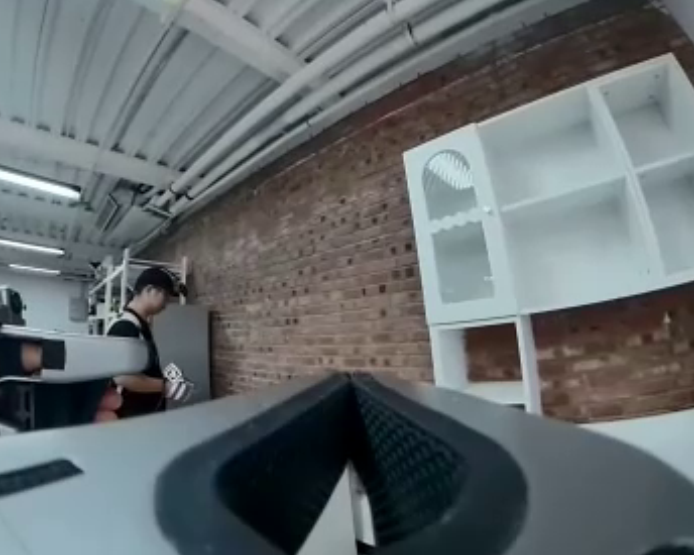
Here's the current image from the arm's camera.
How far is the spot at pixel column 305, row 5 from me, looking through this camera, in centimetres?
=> 115.4
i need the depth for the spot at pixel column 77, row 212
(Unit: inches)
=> 122.7
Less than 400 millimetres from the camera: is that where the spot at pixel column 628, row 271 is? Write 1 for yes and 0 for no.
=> 0
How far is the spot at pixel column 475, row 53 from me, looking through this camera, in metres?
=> 1.135
